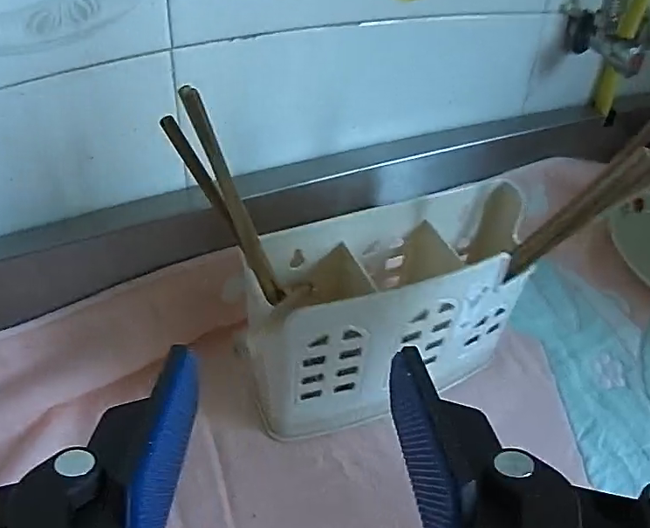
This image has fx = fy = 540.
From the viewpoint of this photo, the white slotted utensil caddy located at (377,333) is 30.6 cm away.
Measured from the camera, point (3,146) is 29.3 cm away.
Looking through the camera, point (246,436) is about 36.4 cm away.
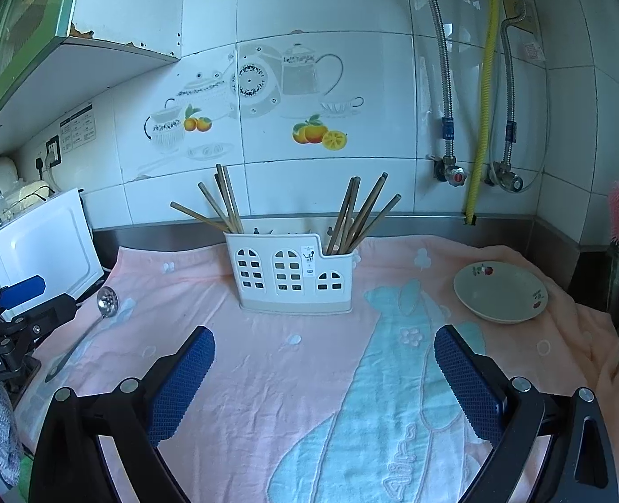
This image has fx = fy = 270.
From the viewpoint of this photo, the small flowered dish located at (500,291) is 41.3 cm away.
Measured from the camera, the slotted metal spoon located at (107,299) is 43.9 cm away.
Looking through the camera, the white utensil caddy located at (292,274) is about 40.8 cm away.
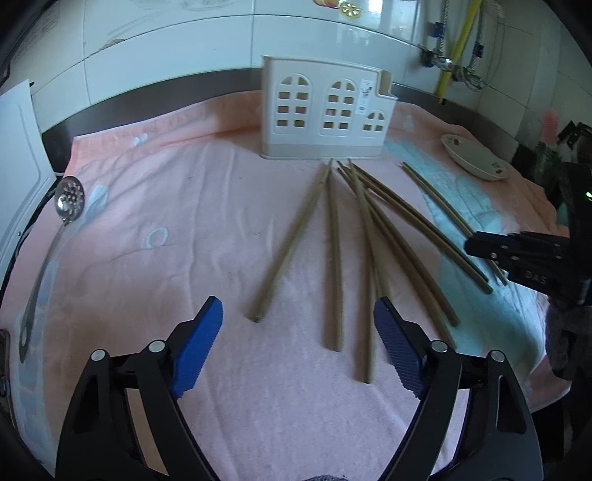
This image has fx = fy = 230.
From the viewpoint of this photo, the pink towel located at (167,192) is 23.4 cm away.
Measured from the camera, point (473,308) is 16.5 cm away.
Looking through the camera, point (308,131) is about 27.7 cm away.
